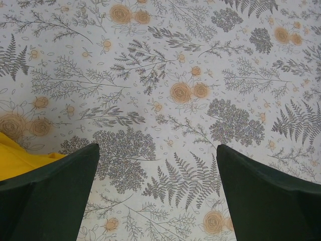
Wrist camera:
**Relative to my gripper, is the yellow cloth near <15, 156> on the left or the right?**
Left

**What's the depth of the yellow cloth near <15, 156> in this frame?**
22.3 centimetres

